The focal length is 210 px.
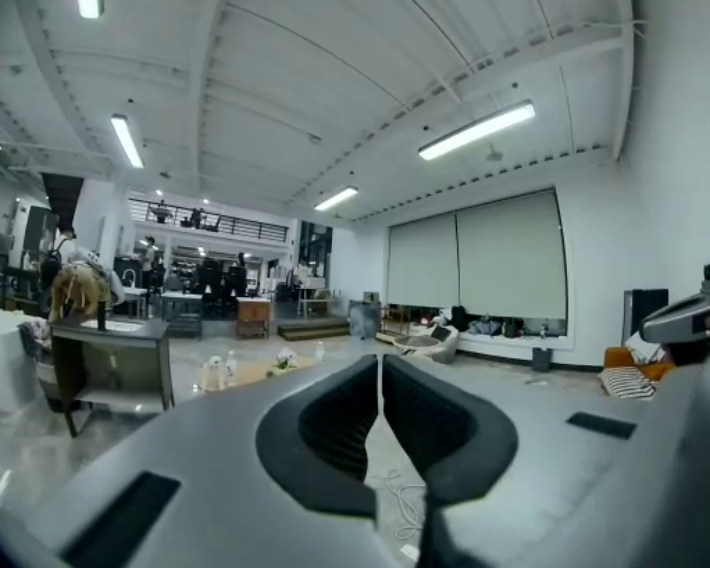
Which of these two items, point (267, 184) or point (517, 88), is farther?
point (267, 184)

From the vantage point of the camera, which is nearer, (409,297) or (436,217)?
(436,217)

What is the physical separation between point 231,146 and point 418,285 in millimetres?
4069

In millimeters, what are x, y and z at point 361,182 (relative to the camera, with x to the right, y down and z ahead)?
(96, -1741, 3340)

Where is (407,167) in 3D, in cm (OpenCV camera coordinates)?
(75.8, -171.5, 272.0)

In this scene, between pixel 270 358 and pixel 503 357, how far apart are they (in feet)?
11.543

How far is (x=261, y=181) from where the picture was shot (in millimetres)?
3371

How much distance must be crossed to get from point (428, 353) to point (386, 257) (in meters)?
2.682

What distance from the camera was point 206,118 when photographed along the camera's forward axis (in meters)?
1.707

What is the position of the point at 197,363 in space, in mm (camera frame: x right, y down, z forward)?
(-2096, 1097, 2465)

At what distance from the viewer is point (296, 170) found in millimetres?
3005

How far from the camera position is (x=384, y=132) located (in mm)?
1958

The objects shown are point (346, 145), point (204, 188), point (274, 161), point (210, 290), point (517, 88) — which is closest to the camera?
point (517, 88)

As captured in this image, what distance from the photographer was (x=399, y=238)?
181.29 inches

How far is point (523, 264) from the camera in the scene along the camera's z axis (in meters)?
2.674

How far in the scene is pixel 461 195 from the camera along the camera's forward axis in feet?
10.457

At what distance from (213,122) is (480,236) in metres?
4.252

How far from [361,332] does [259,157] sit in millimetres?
3754

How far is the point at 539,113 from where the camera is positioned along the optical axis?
1.209 meters

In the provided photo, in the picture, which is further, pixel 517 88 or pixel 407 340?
pixel 407 340

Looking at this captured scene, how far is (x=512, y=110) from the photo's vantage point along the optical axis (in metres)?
1.037

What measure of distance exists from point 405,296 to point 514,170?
3229 mm

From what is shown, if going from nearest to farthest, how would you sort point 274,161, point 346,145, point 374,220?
point 346,145 < point 274,161 < point 374,220
